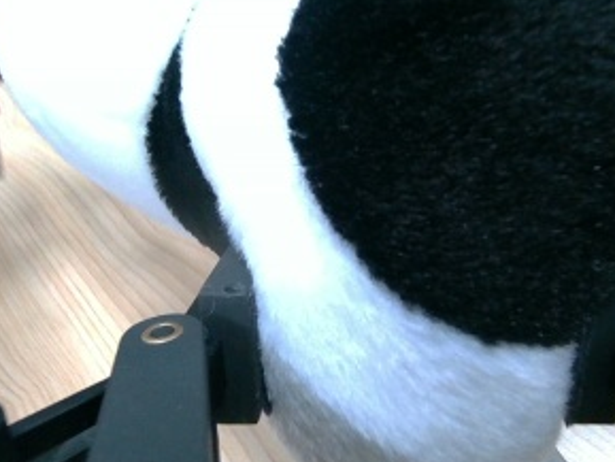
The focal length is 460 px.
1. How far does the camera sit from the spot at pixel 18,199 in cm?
35.2 cm
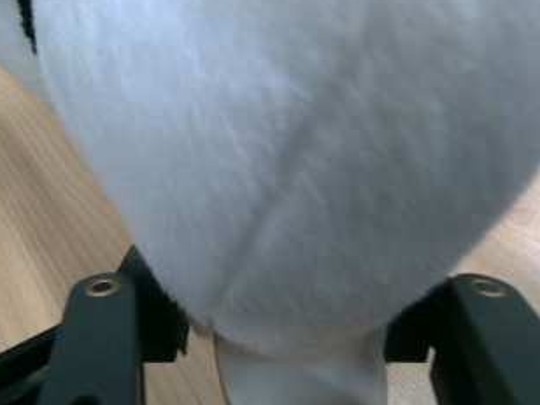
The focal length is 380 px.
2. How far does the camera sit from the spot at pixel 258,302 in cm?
6.6 cm
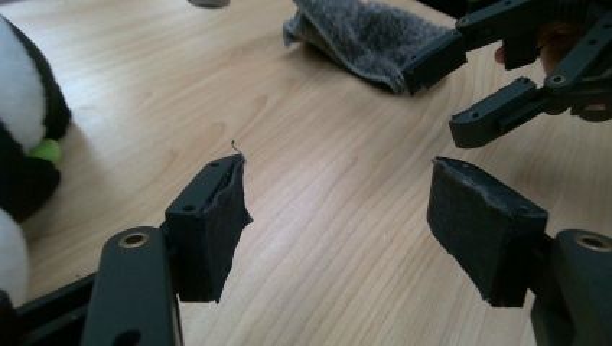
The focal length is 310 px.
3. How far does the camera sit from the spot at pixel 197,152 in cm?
21.7 cm
